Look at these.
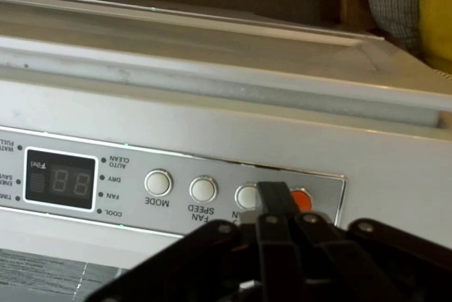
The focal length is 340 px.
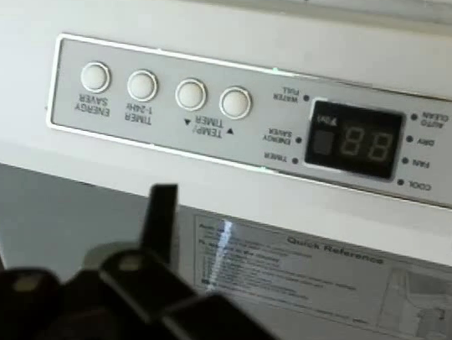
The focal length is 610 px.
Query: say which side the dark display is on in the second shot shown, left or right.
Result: right
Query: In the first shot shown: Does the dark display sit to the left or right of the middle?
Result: left
